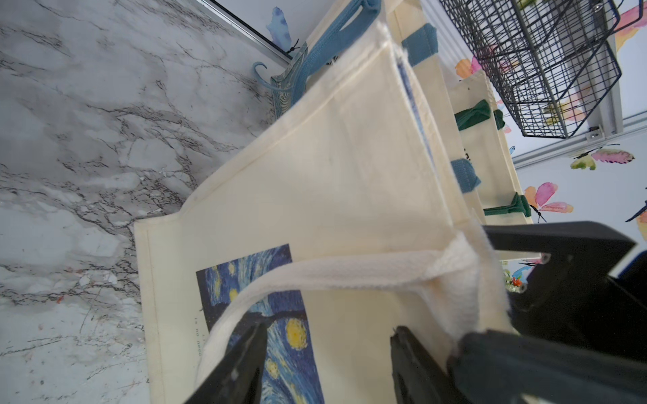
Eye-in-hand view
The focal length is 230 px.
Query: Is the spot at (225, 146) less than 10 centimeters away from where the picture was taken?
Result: No
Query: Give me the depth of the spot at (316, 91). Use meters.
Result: 0.105 meters
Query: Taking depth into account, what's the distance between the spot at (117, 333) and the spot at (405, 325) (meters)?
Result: 0.277 meters
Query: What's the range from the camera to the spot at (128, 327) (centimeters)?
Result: 22.5 centimeters
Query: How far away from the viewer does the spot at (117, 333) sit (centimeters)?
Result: 21.9 centimeters
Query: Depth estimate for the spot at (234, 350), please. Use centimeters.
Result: 7.5 centimeters
